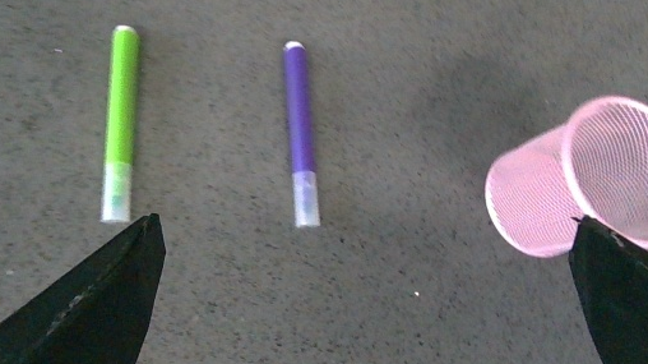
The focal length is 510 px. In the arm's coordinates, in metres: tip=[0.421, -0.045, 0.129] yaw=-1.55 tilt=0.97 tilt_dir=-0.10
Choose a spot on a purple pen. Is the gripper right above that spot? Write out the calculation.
Purple pen: at (305, 183)
Spot straight below the gripper: (255, 324)
Offset right in the picture ~ 0.027 m
Offset up in the picture ~ 0.088 m
Picture right, in the arm's axes = (cos(yaw), sin(yaw)) = (cos(-1.55), sin(-1.55)) = (0.021, -1.000)
Picture up, in the arm's axes = (-sin(yaw), cos(yaw)) = (1.000, 0.021)
Move = offset right * picture right + offset up * picture up = 0.027 * (0.021, -1.000) + 0.088 * (1.000, 0.021) = (0.089, -0.025) m
Goal = tip + move = (0.421, -0.045) + (0.089, -0.025) = (0.510, -0.070) m
Distance to move = sqrt(0.089**2 + (-0.025)**2) = 0.092 m
Lined up (within 0.02 m)? 0.092 >= 0.02, so no
